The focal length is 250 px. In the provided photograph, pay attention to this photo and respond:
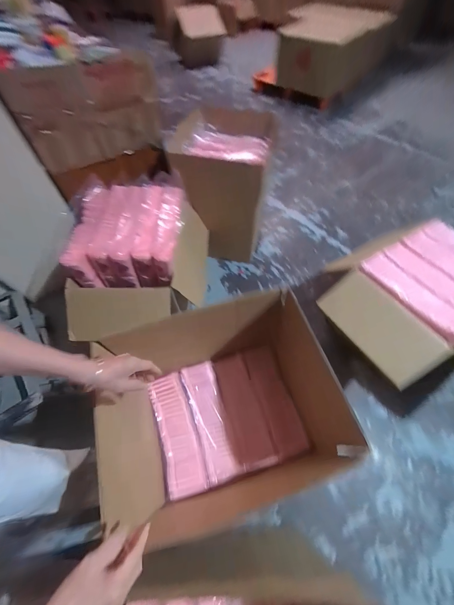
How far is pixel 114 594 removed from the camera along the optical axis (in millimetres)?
293

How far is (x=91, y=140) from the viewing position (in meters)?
1.022

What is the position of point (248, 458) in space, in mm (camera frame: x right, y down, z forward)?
(72, 515, 817)

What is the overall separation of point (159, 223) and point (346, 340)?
3.127ft

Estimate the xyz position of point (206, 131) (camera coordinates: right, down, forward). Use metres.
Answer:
(-0.100, -0.825, 1.202)

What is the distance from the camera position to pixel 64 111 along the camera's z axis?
860mm

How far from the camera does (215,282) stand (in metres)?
1.459

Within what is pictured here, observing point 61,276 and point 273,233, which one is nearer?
point 61,276

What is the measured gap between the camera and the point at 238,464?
2.660ft

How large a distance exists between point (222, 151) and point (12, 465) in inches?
52.85

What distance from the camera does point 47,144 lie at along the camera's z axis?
0.921 meters

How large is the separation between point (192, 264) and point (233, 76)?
176.6cm

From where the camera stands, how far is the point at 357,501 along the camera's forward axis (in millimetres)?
874

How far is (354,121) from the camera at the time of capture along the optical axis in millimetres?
2201

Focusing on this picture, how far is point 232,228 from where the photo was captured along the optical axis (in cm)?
142.1

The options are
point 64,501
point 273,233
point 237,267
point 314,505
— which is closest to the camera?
point 64,501

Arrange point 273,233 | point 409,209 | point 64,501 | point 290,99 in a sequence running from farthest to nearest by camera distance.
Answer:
point 290,99, point 409,209, point 273,233, point 64,501

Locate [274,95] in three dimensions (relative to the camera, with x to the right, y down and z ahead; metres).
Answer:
(0.433, -1.895, 2.275)

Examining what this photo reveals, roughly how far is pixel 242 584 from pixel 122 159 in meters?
1.403

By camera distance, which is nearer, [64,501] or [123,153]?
[64,501]

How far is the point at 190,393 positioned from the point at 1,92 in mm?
1119

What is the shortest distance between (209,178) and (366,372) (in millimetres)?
1110

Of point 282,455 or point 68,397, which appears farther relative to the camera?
point 68,397
